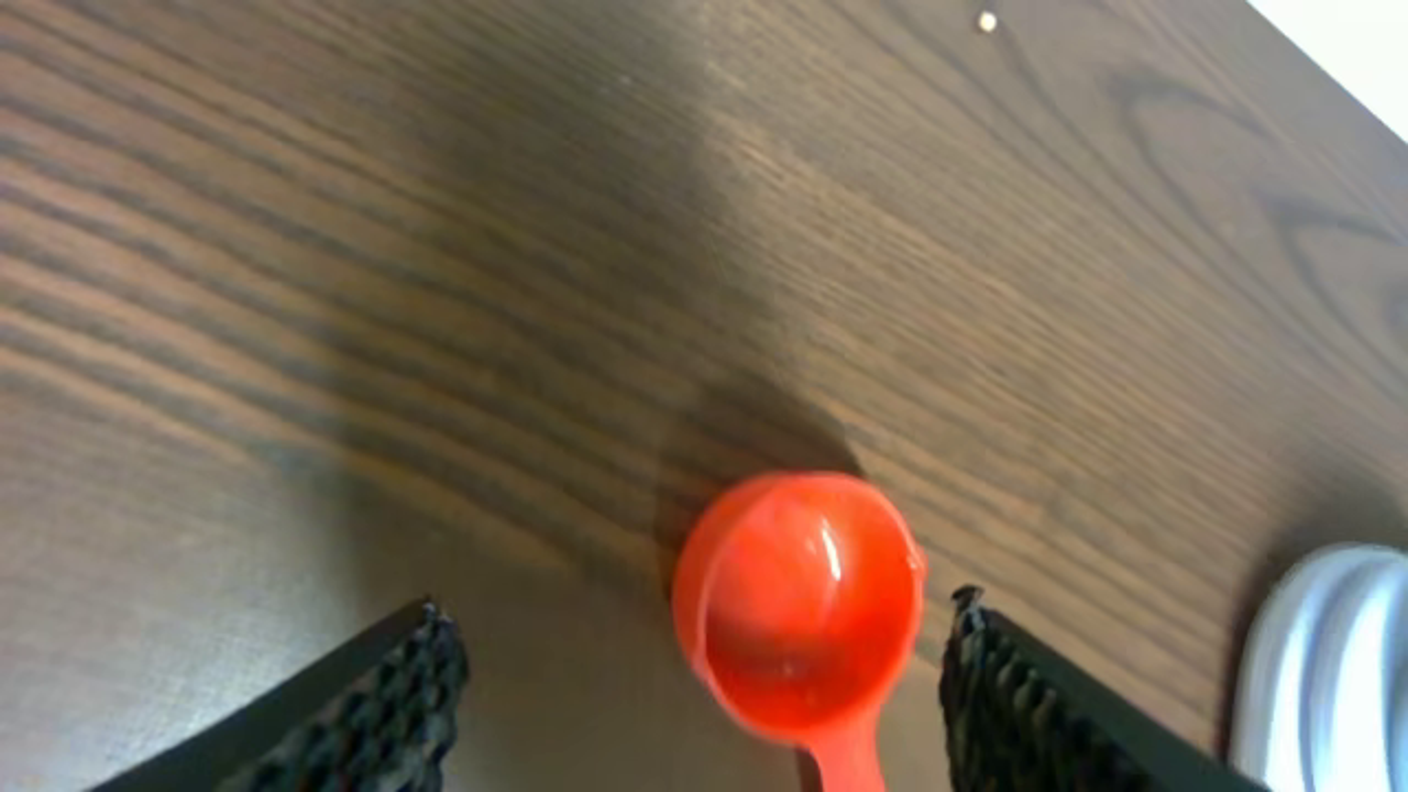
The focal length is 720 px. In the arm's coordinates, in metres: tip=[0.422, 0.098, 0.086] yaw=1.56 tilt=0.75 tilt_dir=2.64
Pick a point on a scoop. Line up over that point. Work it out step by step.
Scoop: at (799, 573)
Spot straight below the gripper: (552, 591)
Gap right in the picture ≈ 0.067 m
Gap up in the picture ≈ 0.004 m
Picture right, in the arm's axes = (cos(yaw), sin(yaw)) = (cos(1.56), sin(1.56)) = (0.011, 1.000)
Picture up, in the arm's axes = (-sin(yaw), cos(yaw)) = (-1.000, 0.011)
Move = gap right · picture right + gap up · picture up = 0.067 · (0.011, 1.000) + 0.004 · (-1.000, 0.011) = (-0.003, 0.067) m
New position = tip + move = (0.422, 0.098) + (-0.003, 0.067) = (0.419, 0.165) m
Length of the move = √((-0.003)² + 0.067²) = 0.067 m
Lined up before moving (within 0.02 m)? 0.067 ≥ 0.02, so no
